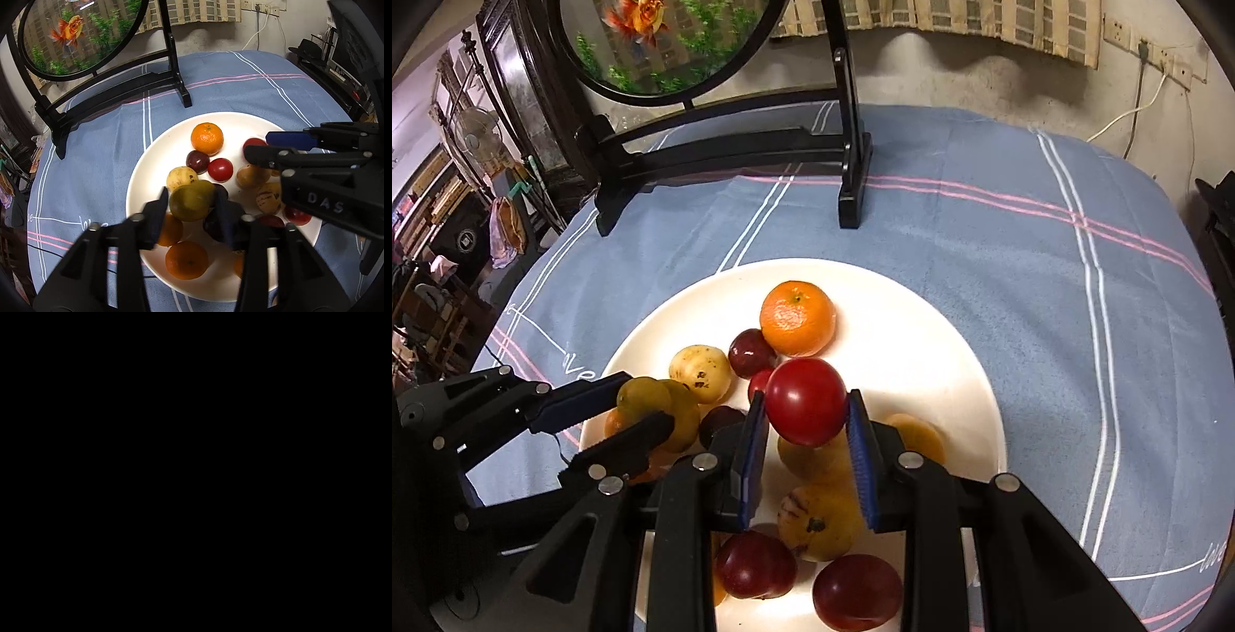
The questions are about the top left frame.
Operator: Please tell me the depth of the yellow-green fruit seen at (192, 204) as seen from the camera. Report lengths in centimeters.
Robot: Approx. 13.0 centimeters.
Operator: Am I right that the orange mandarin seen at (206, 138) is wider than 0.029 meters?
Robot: Yes.
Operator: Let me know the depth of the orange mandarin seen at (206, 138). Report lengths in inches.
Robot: Approx. 7.4 inches.
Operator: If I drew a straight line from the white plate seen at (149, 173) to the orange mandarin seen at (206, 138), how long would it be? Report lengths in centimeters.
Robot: Approx. 8.9 centimeters.
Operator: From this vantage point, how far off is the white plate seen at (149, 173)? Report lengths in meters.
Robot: Approx. 0.189 meters.
